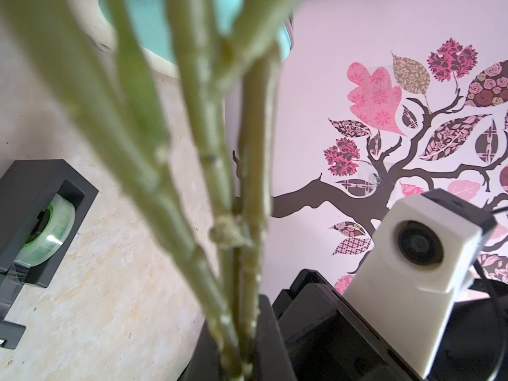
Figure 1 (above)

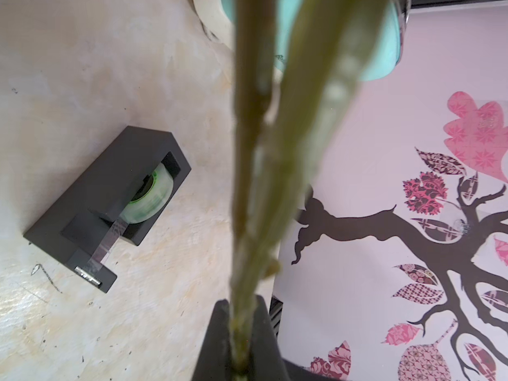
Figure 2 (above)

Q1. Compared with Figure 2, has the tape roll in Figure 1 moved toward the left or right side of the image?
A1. Left

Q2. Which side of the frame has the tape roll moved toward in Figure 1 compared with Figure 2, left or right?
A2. Left

